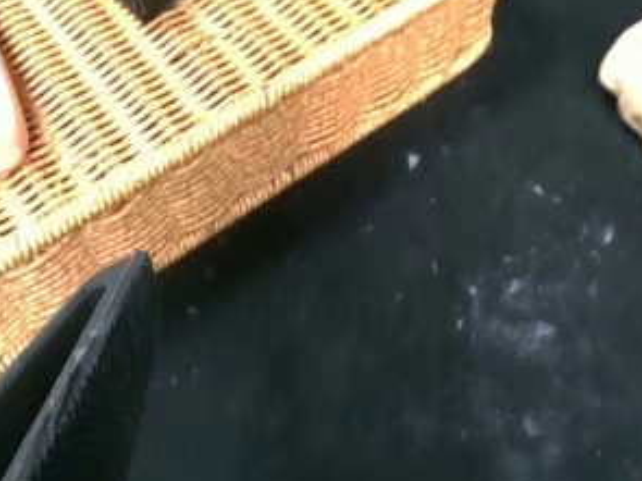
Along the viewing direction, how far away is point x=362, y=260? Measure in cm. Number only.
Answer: 29.7
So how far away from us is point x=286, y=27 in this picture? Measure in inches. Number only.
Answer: 13.5
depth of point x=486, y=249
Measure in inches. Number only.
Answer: 11.7
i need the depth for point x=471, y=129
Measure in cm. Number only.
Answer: 32.4
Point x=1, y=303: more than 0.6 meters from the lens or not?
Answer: Nope
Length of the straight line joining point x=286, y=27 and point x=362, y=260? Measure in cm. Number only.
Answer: 12.4
